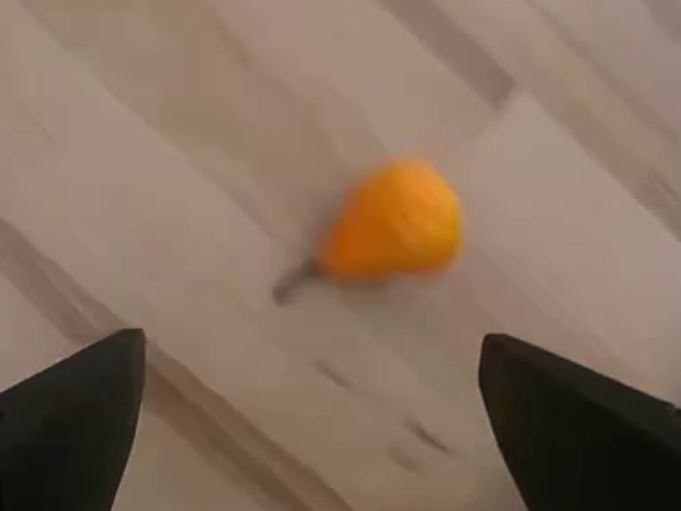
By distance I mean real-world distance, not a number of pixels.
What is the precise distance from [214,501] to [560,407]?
9.6cm

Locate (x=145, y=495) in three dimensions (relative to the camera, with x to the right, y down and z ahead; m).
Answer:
(-0.049, 0.060, 0.141)

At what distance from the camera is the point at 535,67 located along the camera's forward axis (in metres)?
0.194

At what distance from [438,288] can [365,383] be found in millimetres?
35

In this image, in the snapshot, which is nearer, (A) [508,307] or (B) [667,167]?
(A) [508,307]

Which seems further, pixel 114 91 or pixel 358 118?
pixel 358 118

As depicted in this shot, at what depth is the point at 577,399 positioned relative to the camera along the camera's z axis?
0.083 meters

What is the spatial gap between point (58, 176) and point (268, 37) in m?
0.071

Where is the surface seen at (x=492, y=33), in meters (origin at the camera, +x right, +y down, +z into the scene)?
(0.047, -0.070, 0.191)

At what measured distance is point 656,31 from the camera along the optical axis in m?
0.210

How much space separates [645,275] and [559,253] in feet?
0.101

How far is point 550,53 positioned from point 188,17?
0.115 meters

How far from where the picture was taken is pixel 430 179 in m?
0.148

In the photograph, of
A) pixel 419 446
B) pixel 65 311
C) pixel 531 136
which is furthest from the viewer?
pixel 531 136

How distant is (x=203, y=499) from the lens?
0.476ft

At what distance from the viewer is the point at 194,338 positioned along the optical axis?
0.150 m

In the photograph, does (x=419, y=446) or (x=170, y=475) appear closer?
(x=170, y=475)

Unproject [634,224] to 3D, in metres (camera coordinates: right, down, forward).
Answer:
(0.092, -0.010, 0.196)

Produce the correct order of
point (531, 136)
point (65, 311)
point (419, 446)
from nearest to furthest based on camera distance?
point (65, 311) → point (419, 446) → point (531, 136)

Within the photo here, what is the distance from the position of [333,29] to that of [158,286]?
92 millimetres

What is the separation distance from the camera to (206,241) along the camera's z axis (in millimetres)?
155

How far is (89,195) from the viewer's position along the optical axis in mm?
147

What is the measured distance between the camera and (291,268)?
0.161 m
